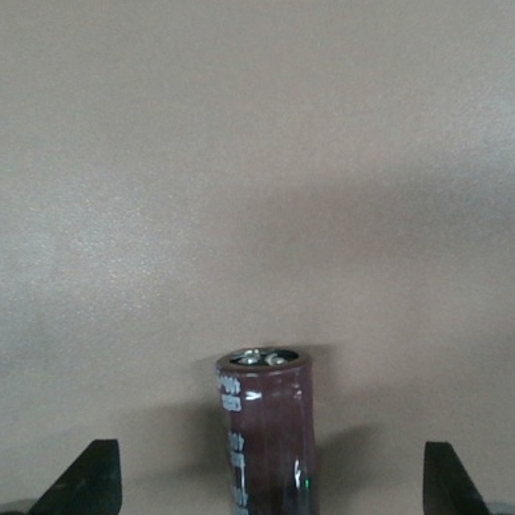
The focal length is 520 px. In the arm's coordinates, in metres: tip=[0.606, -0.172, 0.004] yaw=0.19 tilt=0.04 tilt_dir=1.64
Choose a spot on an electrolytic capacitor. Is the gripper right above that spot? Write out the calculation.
Electrolytic capacitor: at (268, 463)
Spot straight below the gripper: (271, 469)
Error right in the image ≈ 0.000 m
Error up in the image ≈ 0.009 m
Image right, in the arm's axes = (cos(yaw), sin(yaw)) = (cos(0.19), sin(0.19)) = (0.982, 0.189)
Image up, in the arm's axes = (-sin(yaw), cos(yaw)) = (-0.189, 0.982)
Move = error right · image right + error up · image up = 0.000 · (0.982, 0.189) + 0.009 · (-0.189, 0.982) = (-0.002, 0.009) m
New position = tip + move = (0.606, -0.172) + (-0.002, 0.009) = (0.604, -0.163) m
Distance to move = √((-0.002)² + 0.009²) = 0.009 m
Lined up (within 0.02 m)? 0.009 < 0.02, so yes
